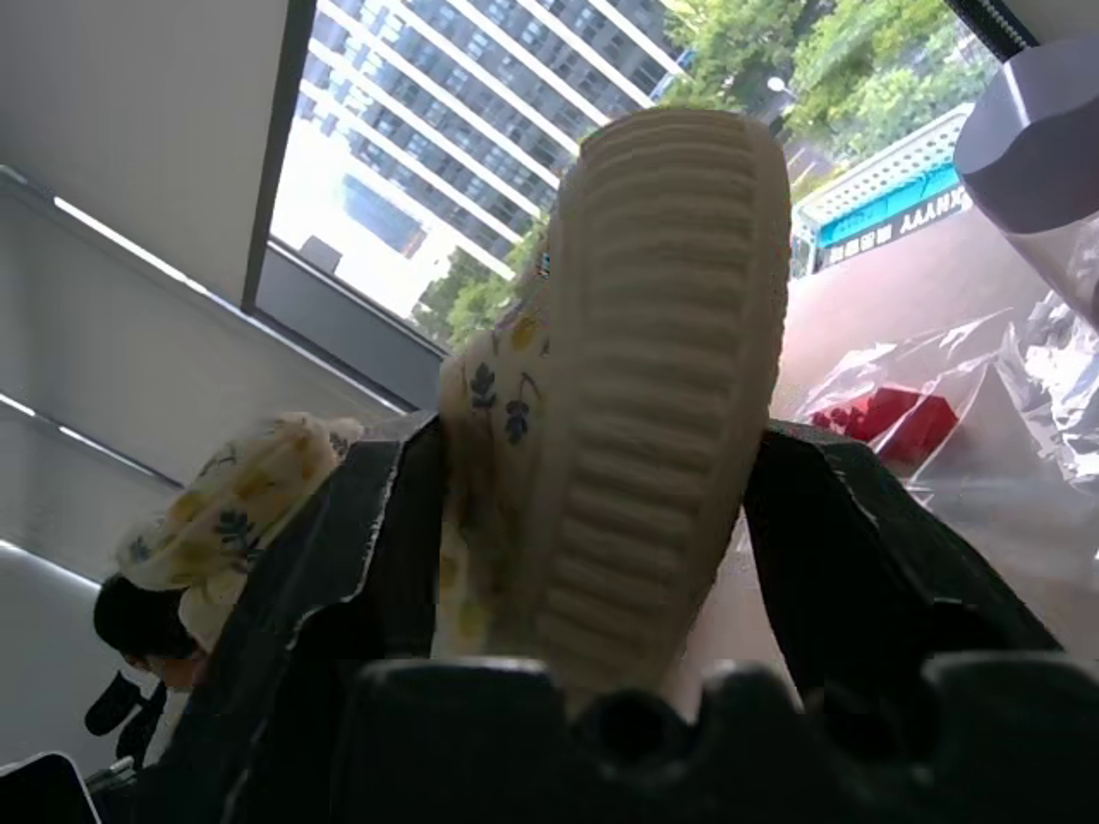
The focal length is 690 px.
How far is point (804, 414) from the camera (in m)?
0.476
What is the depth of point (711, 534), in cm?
8.1
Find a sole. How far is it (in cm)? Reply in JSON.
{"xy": [670, 227], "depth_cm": 8.3}
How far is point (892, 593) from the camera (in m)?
0.063
